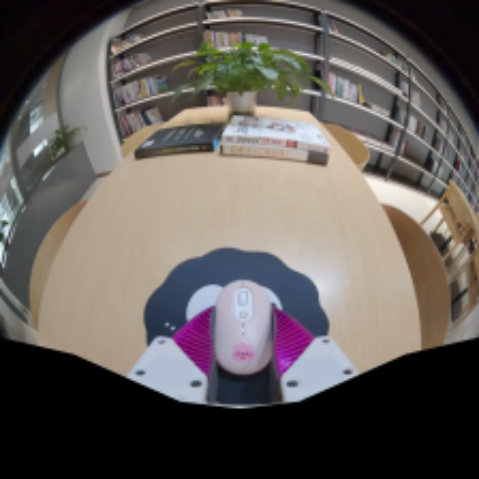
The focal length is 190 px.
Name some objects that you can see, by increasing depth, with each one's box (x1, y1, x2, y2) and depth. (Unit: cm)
- black mouse pad: [143, 248, 329, 404], 20.2 cm
- white book: [222, 115, 329, 154], 41.3 cm
- white book: [220, 141, 329, 165], 41.5 cm
- black book: [135, 124, 225, 158], 44.9 cm
- wooden chair: [323, 124, 370, 171], 63.7 cm
- white book: [145, 107, 165, 124], 162.0 cm

